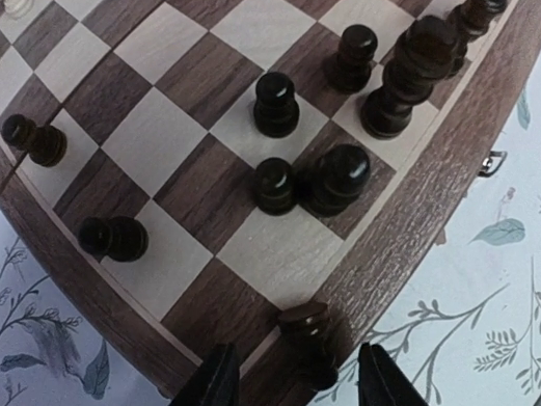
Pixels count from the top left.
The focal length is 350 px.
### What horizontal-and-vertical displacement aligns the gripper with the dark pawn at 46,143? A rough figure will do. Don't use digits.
Nine centimetres to the left, five centimetres up

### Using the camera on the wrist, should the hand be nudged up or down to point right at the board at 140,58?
Up

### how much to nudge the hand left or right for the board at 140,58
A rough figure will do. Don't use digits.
Six centimetres to the left

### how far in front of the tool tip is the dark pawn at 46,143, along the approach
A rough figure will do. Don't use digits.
Four centimetres

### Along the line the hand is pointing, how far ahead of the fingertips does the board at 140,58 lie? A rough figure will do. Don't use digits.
Seven centimetres

